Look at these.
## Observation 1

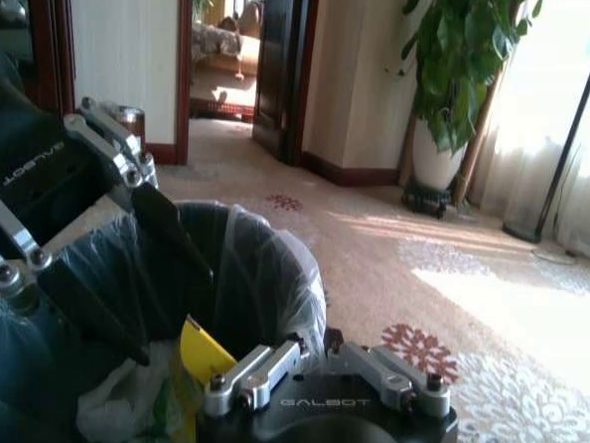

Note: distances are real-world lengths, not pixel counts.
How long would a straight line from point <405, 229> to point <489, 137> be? 3.6 feet
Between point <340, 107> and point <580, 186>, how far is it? 4.8 feet
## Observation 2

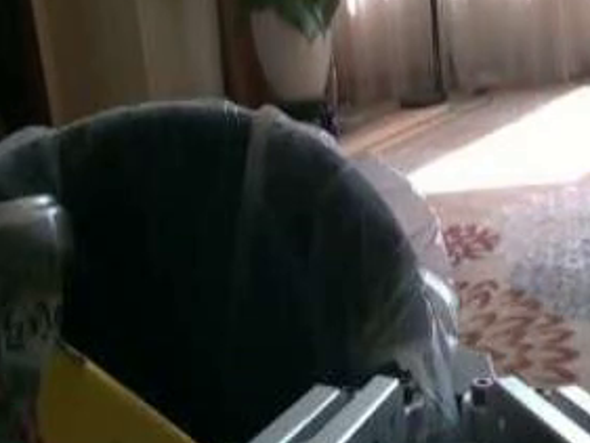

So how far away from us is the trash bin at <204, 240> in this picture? 0.8 feet
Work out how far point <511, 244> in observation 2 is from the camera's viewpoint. 5.0 feet
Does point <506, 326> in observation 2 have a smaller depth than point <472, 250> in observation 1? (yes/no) yes
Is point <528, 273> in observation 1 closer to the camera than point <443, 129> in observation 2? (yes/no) yes
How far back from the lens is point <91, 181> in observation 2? 0.8 feet
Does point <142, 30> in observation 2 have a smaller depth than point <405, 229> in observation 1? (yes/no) no
